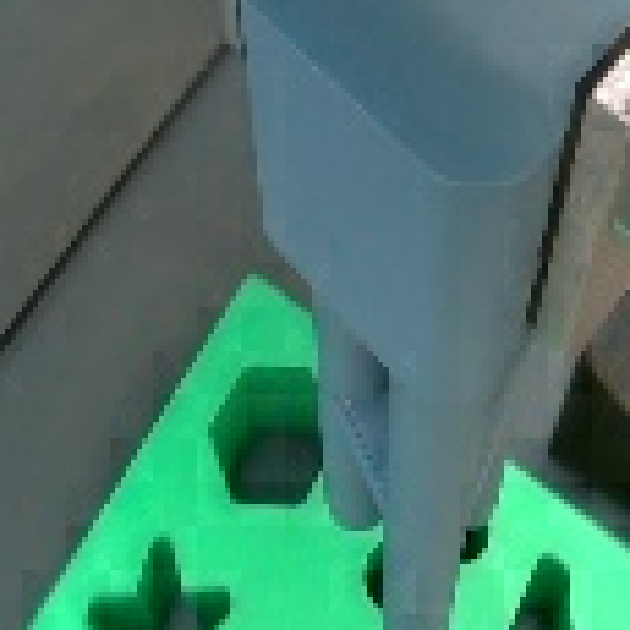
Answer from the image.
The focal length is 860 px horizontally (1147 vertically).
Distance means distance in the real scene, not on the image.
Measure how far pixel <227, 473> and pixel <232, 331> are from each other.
It's about 2.0 in.

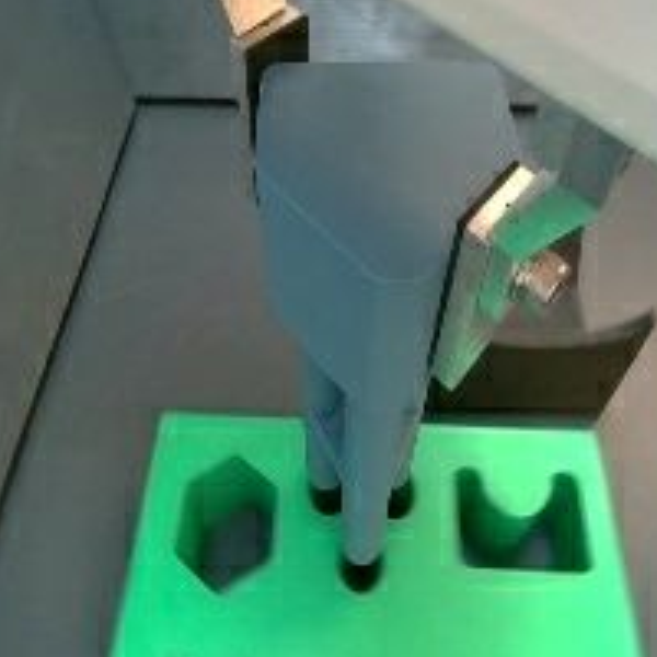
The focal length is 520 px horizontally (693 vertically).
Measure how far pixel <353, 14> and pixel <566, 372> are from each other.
It's about 12.3 in.

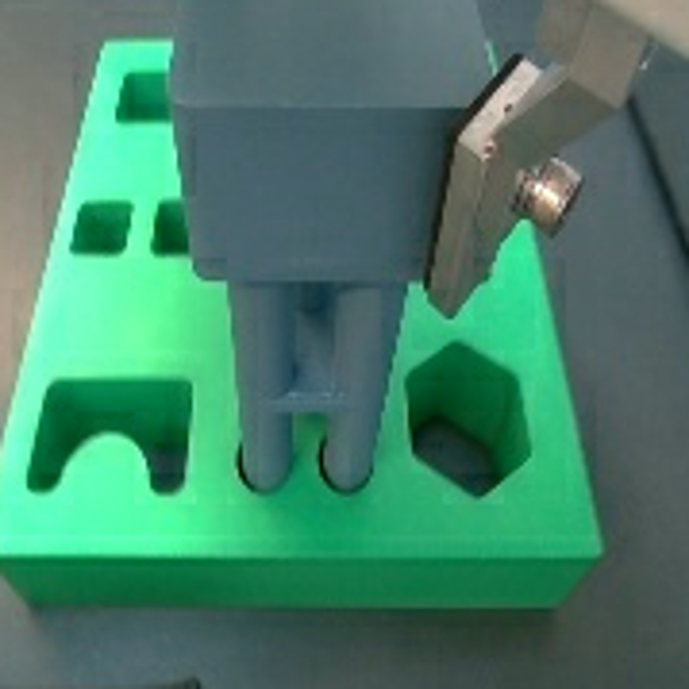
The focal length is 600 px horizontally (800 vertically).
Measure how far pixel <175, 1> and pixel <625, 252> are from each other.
It's about 13.6 in.

